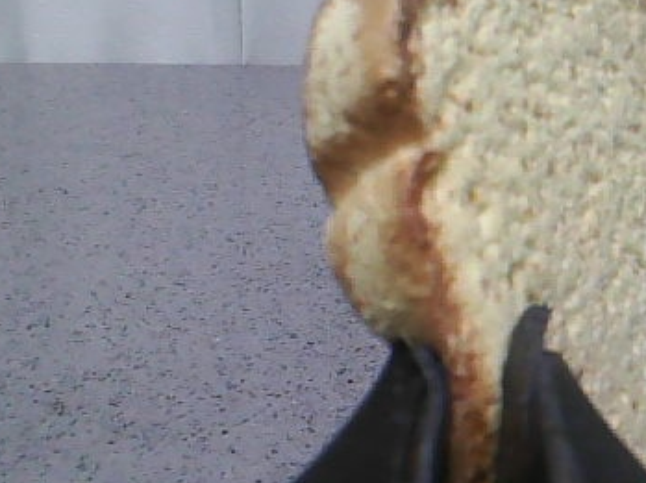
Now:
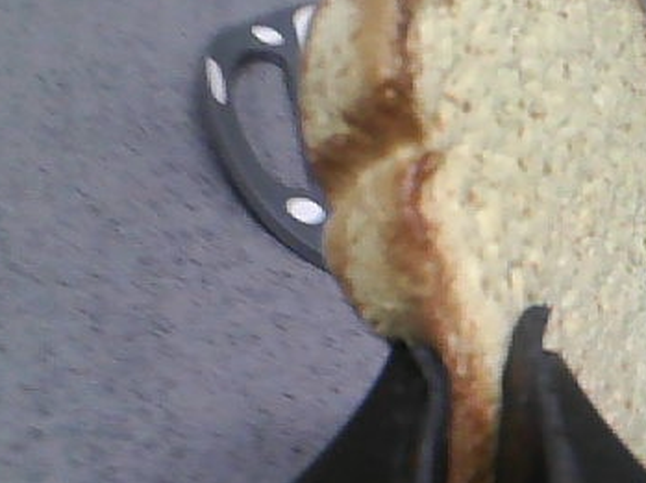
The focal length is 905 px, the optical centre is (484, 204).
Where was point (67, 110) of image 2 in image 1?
[250, 261]
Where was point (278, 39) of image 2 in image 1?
hidden
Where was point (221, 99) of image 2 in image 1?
hidden
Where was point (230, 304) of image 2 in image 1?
hidden
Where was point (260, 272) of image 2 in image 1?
hidden
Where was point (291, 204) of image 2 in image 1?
hidden
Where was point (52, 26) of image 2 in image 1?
[229, 200]
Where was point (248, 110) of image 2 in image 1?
hidden
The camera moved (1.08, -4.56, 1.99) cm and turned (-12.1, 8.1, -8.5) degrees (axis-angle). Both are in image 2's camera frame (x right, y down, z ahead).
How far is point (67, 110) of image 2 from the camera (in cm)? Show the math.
Same point in image 1: (250, 261)
Lens distortion: small
Corrected for the turn = (250, 261) rotated by (12.1, -8.1, 8.5) degrees = (111, 20)
Parallax in y = 20 - 110 = -90 px
Pixels from centre = 20 - 204 = -184 px
Depth = (focal length * move down - pixels from centre * move ahead) / parallax = (905 * (-4.56) - (-184) * 1.99) / (-90) = (-4126.8 - (-366.16)) / (-90) = -3760.64 / (-90) = 41.8 cm
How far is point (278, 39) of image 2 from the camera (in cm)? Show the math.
Same point in image 1: hidden, so can't triangulate
Depth by eye ≈ 51.1 cm
